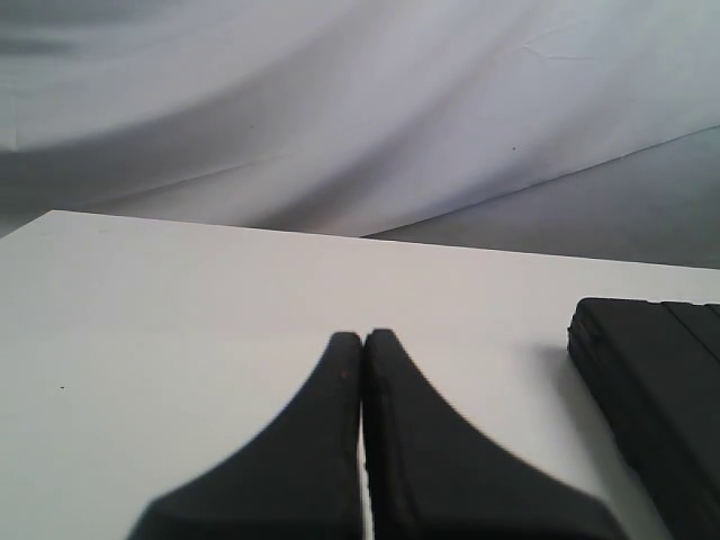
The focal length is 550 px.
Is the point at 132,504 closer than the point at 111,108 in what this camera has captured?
Yes

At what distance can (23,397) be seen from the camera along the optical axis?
0.417 metres

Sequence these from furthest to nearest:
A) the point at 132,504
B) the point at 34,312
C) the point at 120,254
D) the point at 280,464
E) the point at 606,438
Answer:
1. the point at 120,254
2. the point at 34,312
3. the point at 606,438
4. the point at 132,504
5. the point at 280,464

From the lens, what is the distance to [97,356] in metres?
0.466

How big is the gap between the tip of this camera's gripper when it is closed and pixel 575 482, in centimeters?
30.7

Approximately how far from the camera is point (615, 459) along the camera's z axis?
382 mm

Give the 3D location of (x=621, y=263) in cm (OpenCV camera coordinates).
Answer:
(31.8, 2.3, 67.5)

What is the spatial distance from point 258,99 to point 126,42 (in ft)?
0.748

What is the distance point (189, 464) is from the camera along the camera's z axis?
0.365 meters

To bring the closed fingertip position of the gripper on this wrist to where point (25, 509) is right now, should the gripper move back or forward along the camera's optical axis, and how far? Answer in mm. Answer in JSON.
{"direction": "forward", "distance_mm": 209}

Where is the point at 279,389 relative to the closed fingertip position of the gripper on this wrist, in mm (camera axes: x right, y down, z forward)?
(-63, 82, 316)

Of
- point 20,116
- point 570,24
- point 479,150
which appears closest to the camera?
point 570,24

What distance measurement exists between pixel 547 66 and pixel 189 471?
726mm

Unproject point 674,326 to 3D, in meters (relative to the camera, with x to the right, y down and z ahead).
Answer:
(0.242, 0.063, 0.429)

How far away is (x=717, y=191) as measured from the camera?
86.2cm

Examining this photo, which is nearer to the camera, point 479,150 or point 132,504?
point 132,504

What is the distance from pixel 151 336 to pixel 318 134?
49.0cm

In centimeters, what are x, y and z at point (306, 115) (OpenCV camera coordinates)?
(-8.2, -20.7, 88.3)

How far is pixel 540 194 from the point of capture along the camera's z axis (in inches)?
35.45

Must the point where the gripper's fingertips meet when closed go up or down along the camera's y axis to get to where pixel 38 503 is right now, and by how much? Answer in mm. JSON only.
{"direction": "down", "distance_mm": 122}

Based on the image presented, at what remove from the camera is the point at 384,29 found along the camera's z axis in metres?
0.823

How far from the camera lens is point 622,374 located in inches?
14.91

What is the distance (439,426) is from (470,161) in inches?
33.08

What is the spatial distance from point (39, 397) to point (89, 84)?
0.654m

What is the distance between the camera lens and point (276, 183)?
3.082 feet

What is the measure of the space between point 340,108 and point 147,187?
1.221ft

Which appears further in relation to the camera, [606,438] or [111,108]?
[111,108]
